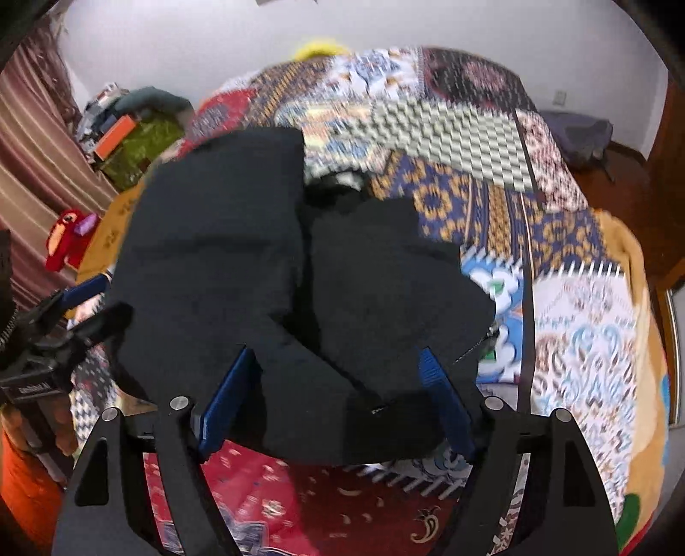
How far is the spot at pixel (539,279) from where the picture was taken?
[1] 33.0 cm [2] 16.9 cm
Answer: 2
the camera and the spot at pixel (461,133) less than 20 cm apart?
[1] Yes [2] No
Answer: 2
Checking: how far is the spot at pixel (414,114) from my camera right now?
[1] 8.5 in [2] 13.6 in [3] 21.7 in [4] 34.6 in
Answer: 2
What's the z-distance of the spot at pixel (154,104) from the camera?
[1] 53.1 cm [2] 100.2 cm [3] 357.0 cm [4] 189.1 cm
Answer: 2
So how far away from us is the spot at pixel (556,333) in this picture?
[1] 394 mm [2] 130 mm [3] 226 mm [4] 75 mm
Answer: 2
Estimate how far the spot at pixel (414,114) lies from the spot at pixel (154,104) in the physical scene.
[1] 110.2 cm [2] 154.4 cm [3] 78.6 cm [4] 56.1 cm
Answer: 2
